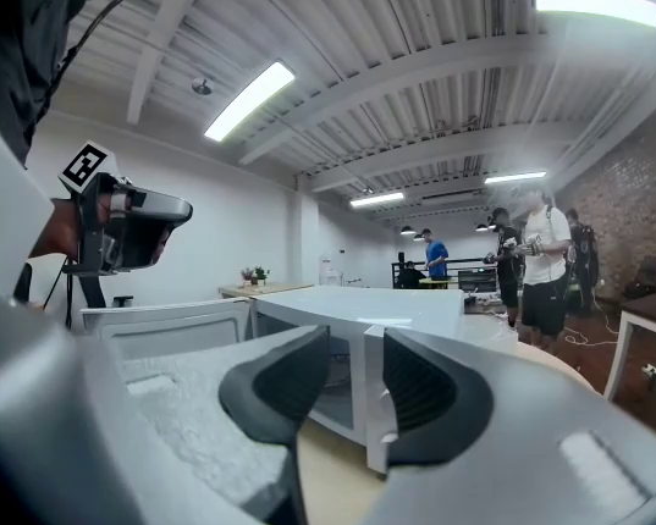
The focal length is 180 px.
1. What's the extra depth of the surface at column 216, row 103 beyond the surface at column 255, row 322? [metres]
1.156 metres
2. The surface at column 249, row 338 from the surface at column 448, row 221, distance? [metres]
5.153 metres
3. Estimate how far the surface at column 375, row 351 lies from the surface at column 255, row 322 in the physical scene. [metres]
0.330 metres
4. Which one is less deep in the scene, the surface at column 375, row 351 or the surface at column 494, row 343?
the surface at column 375, row 351
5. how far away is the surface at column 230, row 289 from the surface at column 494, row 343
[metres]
2.571 metres
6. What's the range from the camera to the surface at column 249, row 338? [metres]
0.423 metres
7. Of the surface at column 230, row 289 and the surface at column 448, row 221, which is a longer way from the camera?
the surface at column 448, row 221
